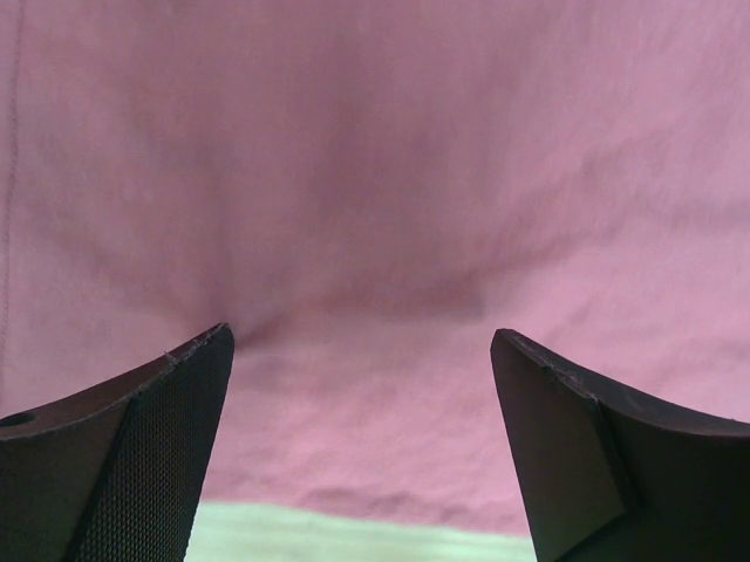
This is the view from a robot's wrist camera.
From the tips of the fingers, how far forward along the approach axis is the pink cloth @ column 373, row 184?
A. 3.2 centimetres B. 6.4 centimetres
A
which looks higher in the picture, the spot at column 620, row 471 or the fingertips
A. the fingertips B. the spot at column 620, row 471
A
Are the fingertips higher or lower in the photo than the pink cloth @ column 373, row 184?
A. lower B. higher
A
